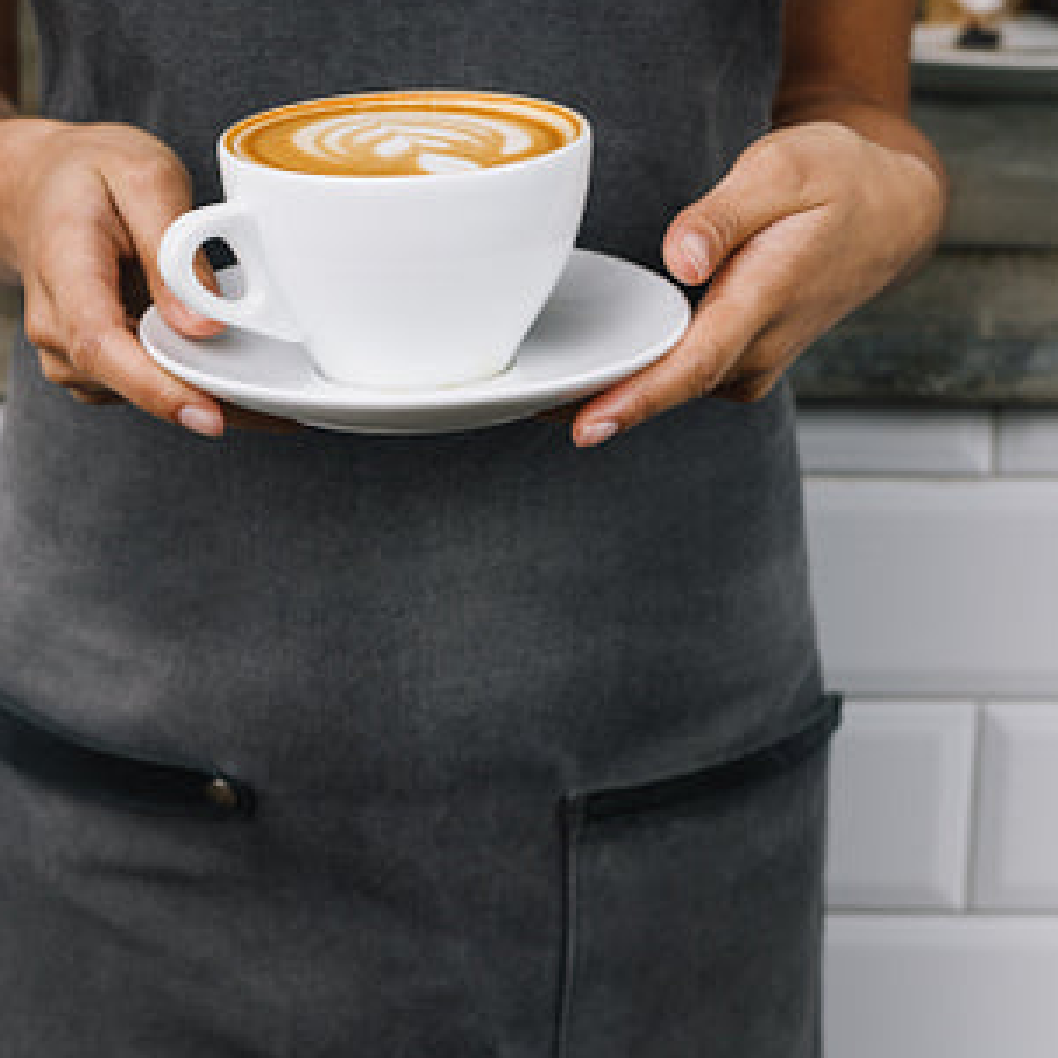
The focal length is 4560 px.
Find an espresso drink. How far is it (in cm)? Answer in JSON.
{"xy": [403, 134], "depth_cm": 136.0}
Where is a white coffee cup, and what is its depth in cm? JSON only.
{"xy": [392, 232], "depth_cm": 131.3}
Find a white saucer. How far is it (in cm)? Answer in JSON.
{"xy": [542, 368], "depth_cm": 134.1}
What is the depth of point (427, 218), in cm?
131.5
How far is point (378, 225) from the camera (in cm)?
131.4
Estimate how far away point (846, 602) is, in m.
1.793
